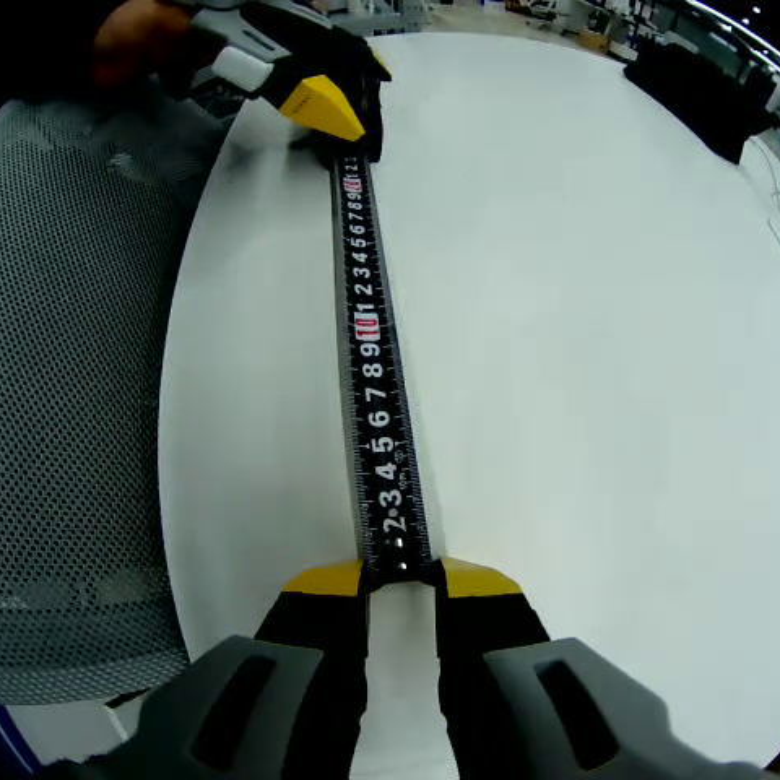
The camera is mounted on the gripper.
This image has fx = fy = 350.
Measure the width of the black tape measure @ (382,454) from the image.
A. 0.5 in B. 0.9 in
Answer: B
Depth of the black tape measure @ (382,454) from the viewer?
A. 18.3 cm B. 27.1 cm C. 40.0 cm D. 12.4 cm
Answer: D
